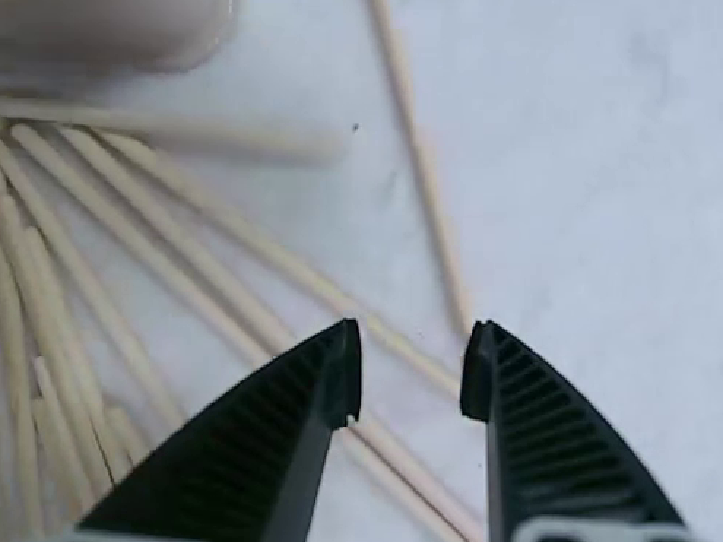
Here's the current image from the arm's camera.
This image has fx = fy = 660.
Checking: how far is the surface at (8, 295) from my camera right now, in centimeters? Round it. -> 19 cm
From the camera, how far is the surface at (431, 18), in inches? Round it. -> 7 in
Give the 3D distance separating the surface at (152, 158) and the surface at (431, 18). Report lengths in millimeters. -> 85 mm
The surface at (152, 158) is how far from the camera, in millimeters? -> 185 mm
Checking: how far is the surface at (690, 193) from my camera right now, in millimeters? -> 176 mm
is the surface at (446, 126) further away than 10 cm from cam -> yes
